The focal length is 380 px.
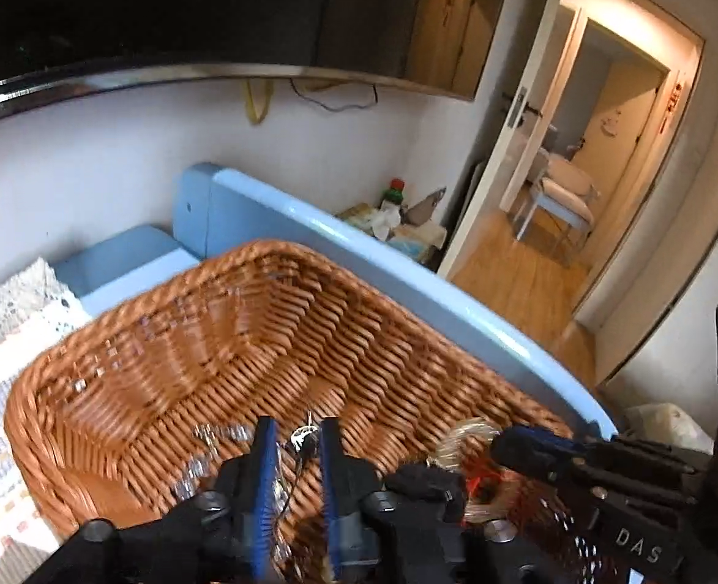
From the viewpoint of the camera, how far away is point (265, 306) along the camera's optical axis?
0.228m

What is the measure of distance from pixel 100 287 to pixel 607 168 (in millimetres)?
3783

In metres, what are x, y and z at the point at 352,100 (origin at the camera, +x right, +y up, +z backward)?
(0.000, 0.282, -0.508)

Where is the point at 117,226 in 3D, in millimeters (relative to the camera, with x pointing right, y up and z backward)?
(-209, 63, -280)

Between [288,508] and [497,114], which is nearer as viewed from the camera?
[288,508]

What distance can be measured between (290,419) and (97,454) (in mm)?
105

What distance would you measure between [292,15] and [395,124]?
1.696 feet

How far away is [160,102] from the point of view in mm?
252

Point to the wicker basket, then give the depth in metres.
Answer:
(138, 387), 0.160 metres

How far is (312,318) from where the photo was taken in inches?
9.05

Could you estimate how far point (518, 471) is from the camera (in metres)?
0.159

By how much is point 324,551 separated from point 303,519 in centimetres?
1.9

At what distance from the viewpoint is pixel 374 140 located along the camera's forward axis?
640mm

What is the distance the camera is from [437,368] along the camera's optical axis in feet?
0.675

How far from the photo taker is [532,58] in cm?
101.2

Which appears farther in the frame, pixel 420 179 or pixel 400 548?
pixel 420 179

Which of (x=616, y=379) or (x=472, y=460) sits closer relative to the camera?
(x=472, y=460)

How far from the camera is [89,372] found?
13.0 centimetres
